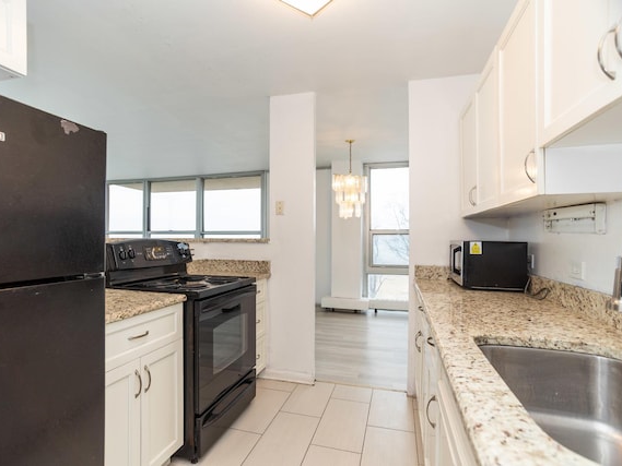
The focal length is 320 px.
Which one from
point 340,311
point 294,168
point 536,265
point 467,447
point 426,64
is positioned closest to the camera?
point 467,447

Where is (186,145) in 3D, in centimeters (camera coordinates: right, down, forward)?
(-171, -120, 434)

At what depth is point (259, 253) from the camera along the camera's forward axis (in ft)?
8.97

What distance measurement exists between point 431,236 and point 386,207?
291 centimetres

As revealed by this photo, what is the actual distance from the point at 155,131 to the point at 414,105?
2924 millimetres

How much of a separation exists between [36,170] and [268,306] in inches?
80.2

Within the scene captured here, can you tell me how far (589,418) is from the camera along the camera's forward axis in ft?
3.09

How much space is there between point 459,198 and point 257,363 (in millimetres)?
1980

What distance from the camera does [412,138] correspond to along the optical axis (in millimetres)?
2497

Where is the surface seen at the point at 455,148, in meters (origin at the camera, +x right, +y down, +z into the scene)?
(1.07, -0.63, 2.43)

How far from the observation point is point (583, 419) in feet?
3.10

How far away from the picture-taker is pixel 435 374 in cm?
115

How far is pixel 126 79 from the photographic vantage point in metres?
2.43

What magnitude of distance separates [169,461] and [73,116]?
3375mm

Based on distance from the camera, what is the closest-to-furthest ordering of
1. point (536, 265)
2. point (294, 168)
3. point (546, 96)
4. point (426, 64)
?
point (546, 96) → point (536, 265) → point (426, 64) → point (294, 168)

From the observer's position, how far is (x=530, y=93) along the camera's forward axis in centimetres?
112

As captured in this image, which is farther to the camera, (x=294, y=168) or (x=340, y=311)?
(x=340, y=311)

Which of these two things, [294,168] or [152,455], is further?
[294,168]

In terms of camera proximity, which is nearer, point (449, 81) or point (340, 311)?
point (449, 81)

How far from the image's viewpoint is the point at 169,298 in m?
1.55

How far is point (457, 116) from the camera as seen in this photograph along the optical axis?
2.41 m

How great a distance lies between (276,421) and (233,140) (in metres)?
3.26

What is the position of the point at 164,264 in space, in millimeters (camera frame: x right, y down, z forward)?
(-988, 213, 2125)
